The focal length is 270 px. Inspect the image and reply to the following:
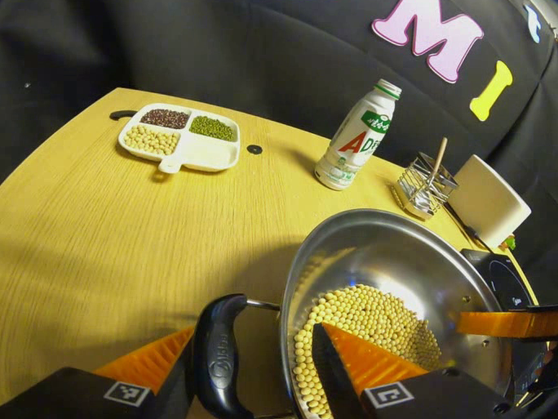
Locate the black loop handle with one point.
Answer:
(219, 360)

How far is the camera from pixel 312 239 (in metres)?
0.185

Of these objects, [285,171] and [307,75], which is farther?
[307,75]

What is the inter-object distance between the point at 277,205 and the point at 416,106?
2.083 ft

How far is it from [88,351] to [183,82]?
0.558 metres

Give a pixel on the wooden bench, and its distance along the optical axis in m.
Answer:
[79, 238], 0.168 m

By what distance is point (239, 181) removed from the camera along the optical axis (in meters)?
0.322

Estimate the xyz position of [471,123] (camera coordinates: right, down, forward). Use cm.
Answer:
(71.8, -35.4, 72.1)

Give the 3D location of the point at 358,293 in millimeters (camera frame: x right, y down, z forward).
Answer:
(80, 94, 238)

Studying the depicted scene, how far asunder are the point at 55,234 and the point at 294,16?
1.991 ft

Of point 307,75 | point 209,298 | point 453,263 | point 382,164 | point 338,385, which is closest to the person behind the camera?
point 338,385

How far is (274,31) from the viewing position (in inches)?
17.33

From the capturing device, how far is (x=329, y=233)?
0.211m

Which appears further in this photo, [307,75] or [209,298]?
[307,75]

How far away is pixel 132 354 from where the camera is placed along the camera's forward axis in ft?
0.288

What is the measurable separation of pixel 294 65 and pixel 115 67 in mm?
394

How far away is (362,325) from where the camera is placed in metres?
0.213

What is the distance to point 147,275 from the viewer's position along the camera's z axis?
6.97 inches

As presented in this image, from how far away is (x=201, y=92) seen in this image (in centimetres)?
50.5
